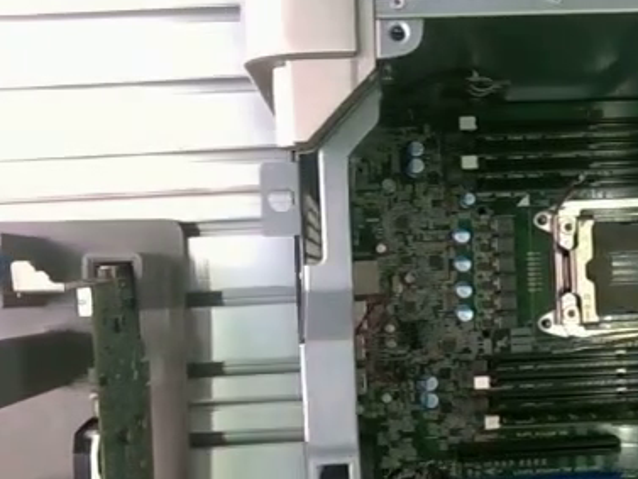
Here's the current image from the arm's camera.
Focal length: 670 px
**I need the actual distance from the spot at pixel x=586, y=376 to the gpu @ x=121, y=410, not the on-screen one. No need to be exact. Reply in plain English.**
Around 24 centimeters.

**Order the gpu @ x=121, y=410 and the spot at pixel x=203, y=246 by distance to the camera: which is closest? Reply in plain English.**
Closer: the gpu @ x=121, y=410

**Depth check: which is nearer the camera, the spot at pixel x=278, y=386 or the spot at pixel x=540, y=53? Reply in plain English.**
The spot at pixel x=540, y=53 is in front.

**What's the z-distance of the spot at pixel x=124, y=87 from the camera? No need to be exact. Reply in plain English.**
39 centimeters from the camera.

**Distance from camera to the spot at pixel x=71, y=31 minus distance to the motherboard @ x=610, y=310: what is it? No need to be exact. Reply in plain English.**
The spot at pixel x=71, y=31 is 5 centimeters farther back.

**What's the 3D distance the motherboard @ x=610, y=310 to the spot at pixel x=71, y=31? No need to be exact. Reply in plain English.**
Close to 34 centimeters.

